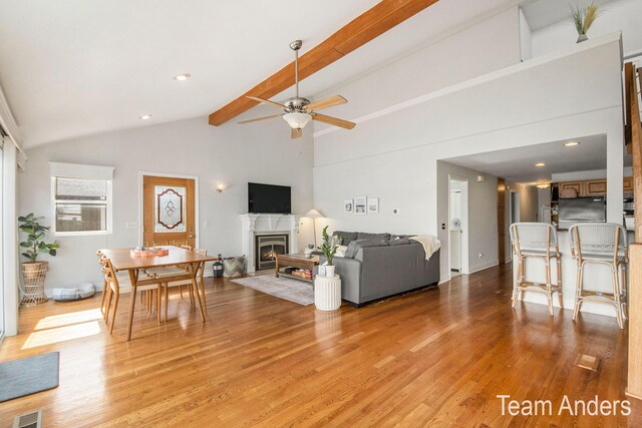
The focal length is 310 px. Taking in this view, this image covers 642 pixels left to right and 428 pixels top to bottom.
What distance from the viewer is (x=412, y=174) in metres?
6.21

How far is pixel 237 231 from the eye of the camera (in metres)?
7.00

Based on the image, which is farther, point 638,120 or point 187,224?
point 187,224

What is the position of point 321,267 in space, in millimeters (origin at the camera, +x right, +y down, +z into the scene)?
(7, 723, 4238)

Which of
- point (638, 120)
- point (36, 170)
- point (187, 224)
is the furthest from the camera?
point (187, 224)

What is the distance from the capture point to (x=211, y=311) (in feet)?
13.5

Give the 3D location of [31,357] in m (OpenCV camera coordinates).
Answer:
(-2.56, 1.27, 2.76)

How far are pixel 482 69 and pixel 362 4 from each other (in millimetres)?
2957

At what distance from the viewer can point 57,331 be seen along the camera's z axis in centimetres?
338

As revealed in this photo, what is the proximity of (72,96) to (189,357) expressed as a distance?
106 inches

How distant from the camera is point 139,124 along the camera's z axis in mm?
5449

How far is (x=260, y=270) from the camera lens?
7156mm

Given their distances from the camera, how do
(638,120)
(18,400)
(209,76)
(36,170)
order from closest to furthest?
1. (18,400)
2. (638,120)
3. (209,76)
4. (36,170)

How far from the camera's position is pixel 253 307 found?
4.29 metres

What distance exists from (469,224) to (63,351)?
22.1ft

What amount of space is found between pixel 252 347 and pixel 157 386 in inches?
34.4

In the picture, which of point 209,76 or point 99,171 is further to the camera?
point 99,171

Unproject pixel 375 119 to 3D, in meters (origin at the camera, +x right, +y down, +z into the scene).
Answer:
(1.21, -2.09, 6.91)

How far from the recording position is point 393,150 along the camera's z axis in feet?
21.5

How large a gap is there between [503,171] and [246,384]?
276 inches

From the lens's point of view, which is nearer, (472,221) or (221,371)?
(221,371)

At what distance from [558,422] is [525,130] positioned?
4101 mm

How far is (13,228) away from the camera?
331 cm
